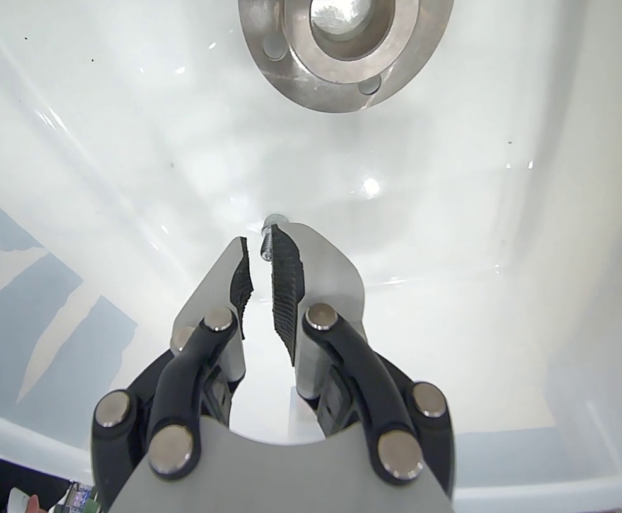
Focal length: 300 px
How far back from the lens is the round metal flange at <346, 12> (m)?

0.082 meters

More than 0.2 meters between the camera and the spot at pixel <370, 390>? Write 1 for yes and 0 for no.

0

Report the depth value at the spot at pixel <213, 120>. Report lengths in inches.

4.2 inches

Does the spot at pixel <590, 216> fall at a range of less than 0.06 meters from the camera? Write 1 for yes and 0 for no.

0

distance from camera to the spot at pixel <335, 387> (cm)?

8.2 centimeters

